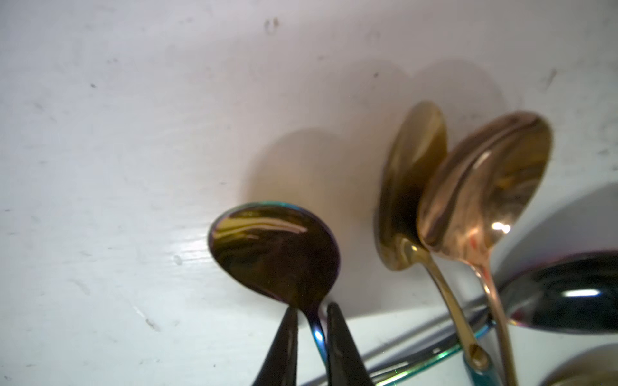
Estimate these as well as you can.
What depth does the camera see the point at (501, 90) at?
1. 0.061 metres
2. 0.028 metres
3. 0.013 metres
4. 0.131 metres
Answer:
1
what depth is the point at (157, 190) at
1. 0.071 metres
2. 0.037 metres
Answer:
1
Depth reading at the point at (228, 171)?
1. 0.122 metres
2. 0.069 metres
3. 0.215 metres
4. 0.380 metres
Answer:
2
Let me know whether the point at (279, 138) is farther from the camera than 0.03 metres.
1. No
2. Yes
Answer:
2
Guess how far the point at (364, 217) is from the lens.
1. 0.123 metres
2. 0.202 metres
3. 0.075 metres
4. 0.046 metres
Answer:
3
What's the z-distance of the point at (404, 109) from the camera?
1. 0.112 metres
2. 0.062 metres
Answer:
2
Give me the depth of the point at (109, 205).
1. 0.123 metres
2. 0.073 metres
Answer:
2
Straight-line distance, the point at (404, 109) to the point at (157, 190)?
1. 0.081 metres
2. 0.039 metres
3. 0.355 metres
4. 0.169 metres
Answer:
1
